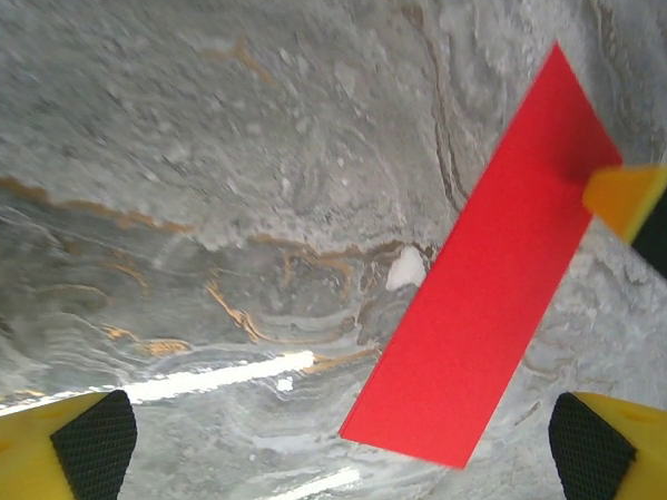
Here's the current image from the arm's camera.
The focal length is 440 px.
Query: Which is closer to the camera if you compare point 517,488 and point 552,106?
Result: point 552,106
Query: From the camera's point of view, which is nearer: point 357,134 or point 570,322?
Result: point 357,134
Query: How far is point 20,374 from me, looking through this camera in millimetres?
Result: about 109mm
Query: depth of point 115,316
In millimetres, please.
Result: about 118mm
